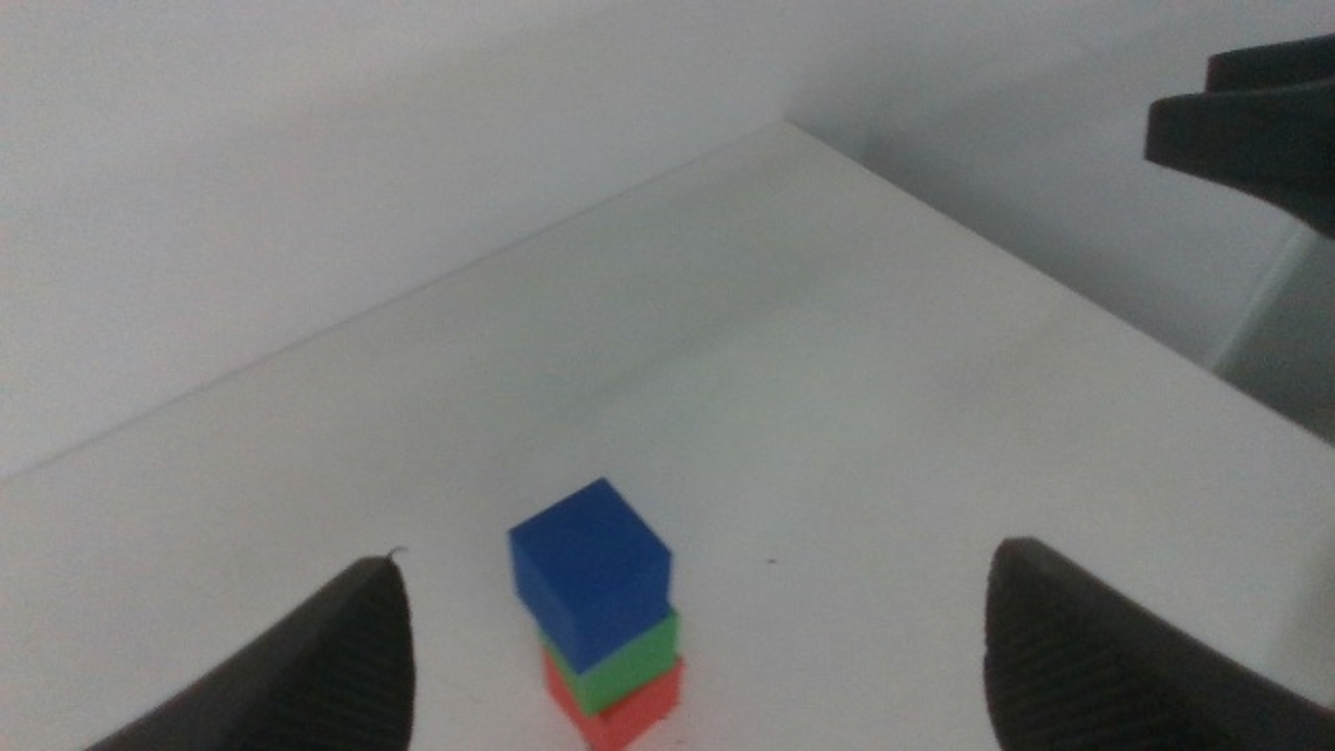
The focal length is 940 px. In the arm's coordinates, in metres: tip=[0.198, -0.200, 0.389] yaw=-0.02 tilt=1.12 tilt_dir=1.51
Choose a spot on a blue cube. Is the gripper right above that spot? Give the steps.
Blue cube: pixel (591, 555)
Spot straight below the gripper: below the image
Offset right in the image ≈ -0.017 m
Offset up in the image ≈ 0.159 m
Image right, in the arm's axes = (cos(yaw), sin(yaw)) = (cos(-0.02), sin(-0.02)) = (1.000, -0.020)
Image up, in the arm's axes = (-sin(yaw), cos(yaw)) = (0.020, 1.000)
Move = offset right × image right + offset up × image up = -0.017 × (1.000, -0.020) + 0.159 × (0.020, 1.000) = (-0.014, 0.159) m
Target = tip + move = (0.198, -0.200) + (-0.014, 0.159) = (0.184, -0.041) m
Distance to move = √((-0.014)² + 0.159²) = 0.160 m
Lined up (within 0.02 m)? 0.160 ≥ 0.02, so no
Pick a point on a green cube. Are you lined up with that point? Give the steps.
Green cube: pixel (641, 660)
Spot straight below the gripper: below the image
Offset right in the image ≈ 0.008 m
Offset up in the image ≈ 0.150 m
Image right, in the arm's axes = (cos(yaw), sin(yaw)) = (cos(-0.02), sin(-0.02)) = (1.000, -0.020)
Image up, in the arm's axes = (-sin(yaw), cos(yaw)) = (0.020, 1.000)
Move = offset right × image right + offset up × image up = 0.008 × (1.000, -0.020) + 0.150 × (0.020, 1.000) = (0.011, 0.150) m
Target = tip + move = (0.198, -0.200) + (0.011, 0.150) = (0.209, -0.050) m
Distance to move = √(0.011² + 0.150²) = 0.150 m
Lined up (within 0.02 m)? 0.150 ≥ 0.02, so no
